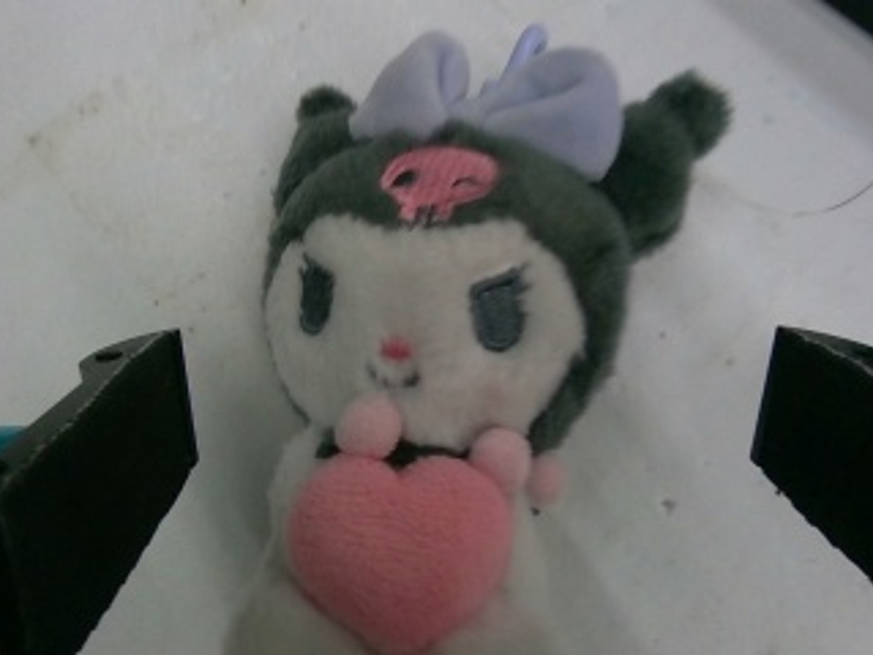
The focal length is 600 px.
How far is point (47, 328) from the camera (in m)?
0.14
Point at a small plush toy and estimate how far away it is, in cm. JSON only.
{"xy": [476, 208], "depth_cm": 8.6}
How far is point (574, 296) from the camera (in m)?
0.09
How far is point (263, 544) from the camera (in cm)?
12.4
